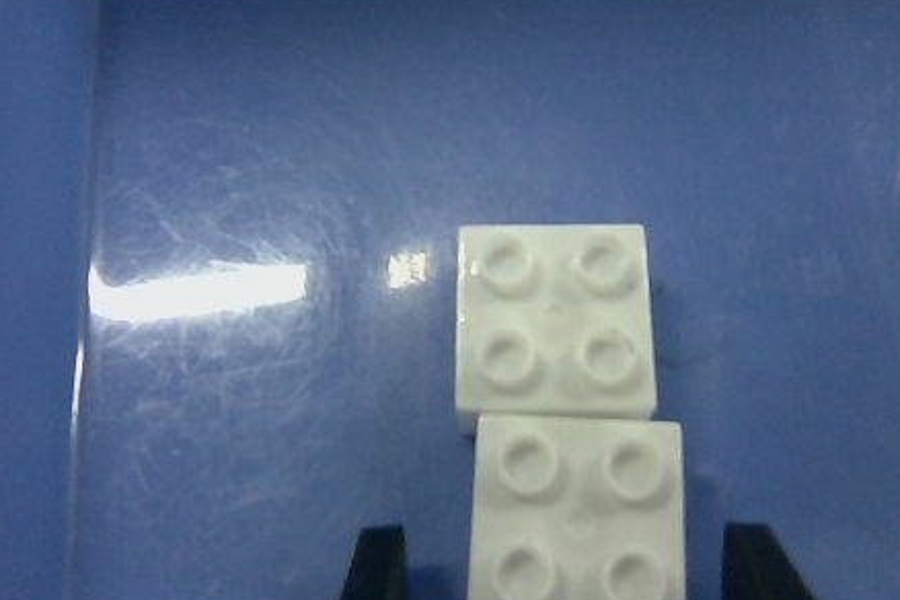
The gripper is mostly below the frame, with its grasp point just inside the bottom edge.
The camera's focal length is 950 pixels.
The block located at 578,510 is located 0.8 inches from the end effector's fingertips.
